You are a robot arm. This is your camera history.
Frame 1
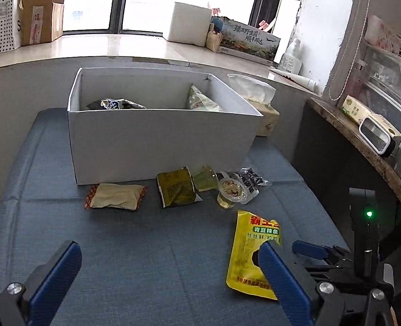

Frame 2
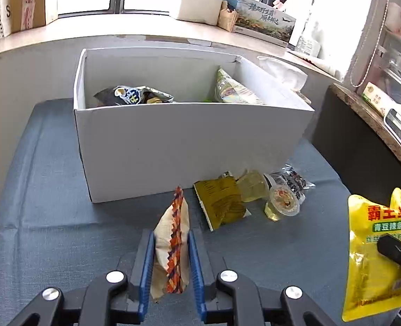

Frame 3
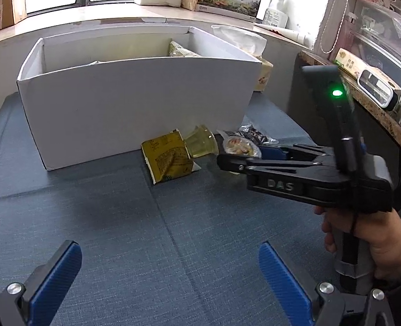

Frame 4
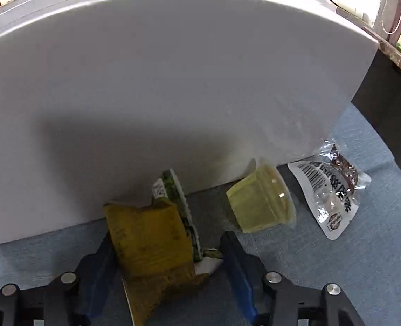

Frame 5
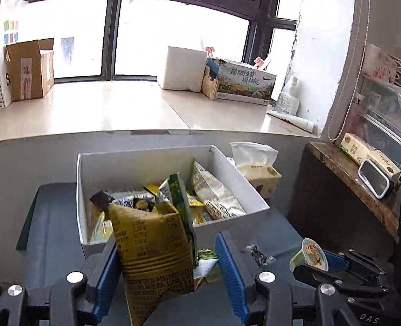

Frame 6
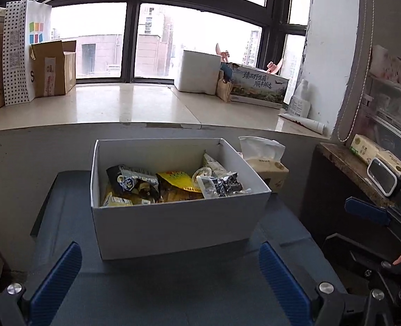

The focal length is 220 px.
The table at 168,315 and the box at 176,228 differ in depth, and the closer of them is the table.
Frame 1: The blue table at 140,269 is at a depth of 21.3 centimeters.
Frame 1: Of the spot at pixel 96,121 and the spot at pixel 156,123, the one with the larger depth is the spot at pixel 156,123.
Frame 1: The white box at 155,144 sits 28.7 centimeters from the camera.
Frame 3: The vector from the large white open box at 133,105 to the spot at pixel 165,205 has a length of 11.0 centimeters.
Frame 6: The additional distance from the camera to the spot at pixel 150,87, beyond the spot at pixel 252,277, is 53.9 centimeters.
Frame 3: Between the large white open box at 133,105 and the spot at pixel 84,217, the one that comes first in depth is the spot at pixel 84,217.
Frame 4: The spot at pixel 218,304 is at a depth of 10.4 centimeters.
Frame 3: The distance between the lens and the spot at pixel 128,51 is 34.5 centimeters.
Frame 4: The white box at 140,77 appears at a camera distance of 6.1 centimeters.
